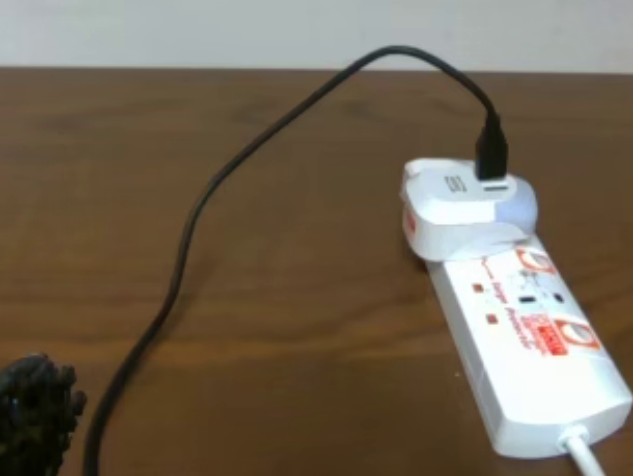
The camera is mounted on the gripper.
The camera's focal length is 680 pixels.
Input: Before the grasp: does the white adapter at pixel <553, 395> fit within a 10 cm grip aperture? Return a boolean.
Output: true
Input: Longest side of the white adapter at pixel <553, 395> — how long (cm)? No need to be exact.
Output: Looks like 15 cm.
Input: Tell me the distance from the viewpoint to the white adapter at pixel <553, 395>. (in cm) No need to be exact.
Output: The depth is 29 cm.
